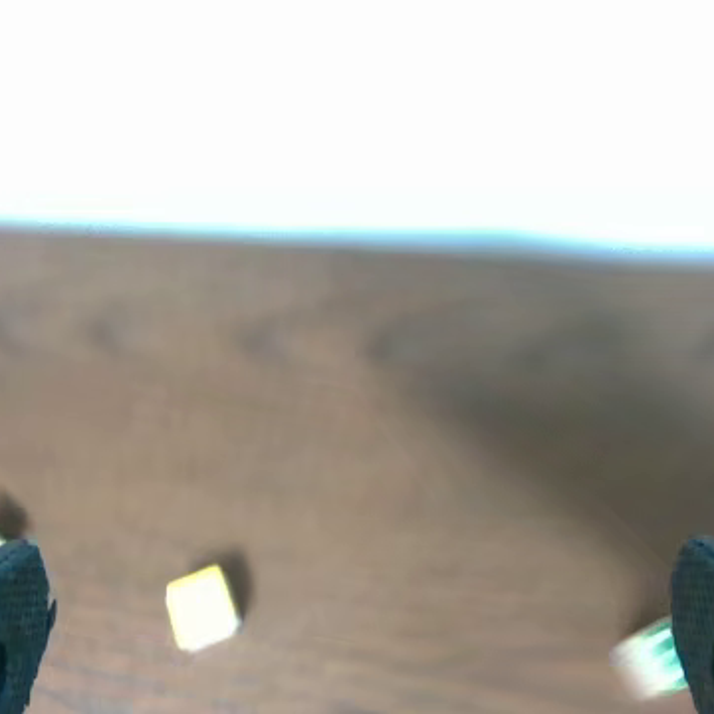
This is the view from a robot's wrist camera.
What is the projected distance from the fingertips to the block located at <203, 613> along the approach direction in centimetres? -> Approx. 19.2 cm
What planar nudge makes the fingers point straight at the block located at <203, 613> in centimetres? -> 8.2 cm left, 20.8 cm down
